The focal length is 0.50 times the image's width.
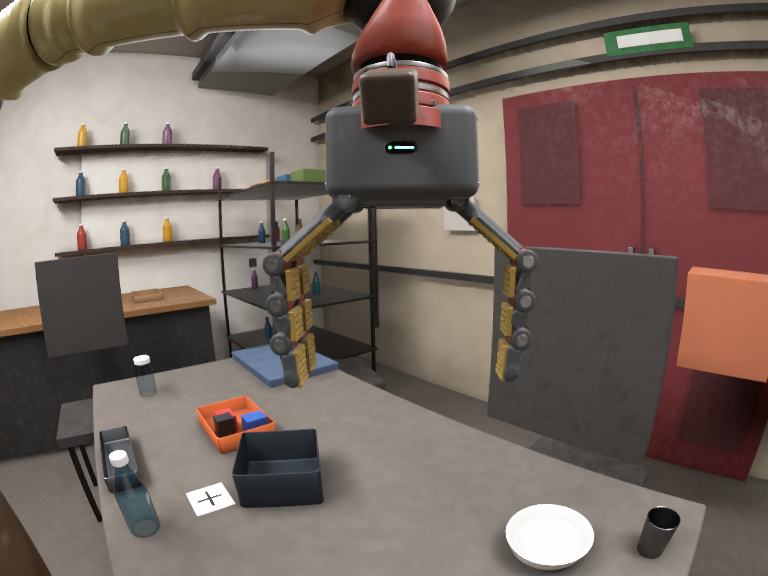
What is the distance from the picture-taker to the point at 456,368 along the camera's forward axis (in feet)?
9.79

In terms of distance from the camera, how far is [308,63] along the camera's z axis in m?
2.90

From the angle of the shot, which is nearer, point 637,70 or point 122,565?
point 122,565

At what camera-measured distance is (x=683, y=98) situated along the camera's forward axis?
1.42 m

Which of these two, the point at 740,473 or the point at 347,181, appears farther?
the point at 740,473

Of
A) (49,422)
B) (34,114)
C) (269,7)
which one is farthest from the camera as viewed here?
(34,114)

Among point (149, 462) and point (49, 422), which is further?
point (49, 422)

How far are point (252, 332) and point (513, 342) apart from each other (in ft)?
11.01

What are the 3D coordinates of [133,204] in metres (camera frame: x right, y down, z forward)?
(-2.217, -0.739, 2.867)

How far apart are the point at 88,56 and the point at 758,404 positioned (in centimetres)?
546.3

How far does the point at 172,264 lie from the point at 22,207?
1.56 meters

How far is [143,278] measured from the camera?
9.869 ft

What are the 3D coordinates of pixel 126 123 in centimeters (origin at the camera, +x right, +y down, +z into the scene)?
(-223.4, -142.7, 261.9)

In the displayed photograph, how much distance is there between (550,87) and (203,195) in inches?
120.12

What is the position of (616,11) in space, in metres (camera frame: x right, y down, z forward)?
(1.400, -1.665, 1.603)

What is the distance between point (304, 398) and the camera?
1.23 metres

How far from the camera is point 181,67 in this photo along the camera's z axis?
295.2 cm

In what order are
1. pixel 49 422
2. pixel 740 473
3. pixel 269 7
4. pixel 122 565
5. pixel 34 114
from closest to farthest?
pixel 269 7
pixel 122 565
pixel 740 473
pixel 49 422
pixel 34 114

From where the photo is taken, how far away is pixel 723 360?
92.7 centimetres

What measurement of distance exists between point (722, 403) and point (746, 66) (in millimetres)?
1793

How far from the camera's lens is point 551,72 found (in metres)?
1.98

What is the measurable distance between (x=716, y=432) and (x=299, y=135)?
174.50 inches

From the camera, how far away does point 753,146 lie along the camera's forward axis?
1171 millimetres
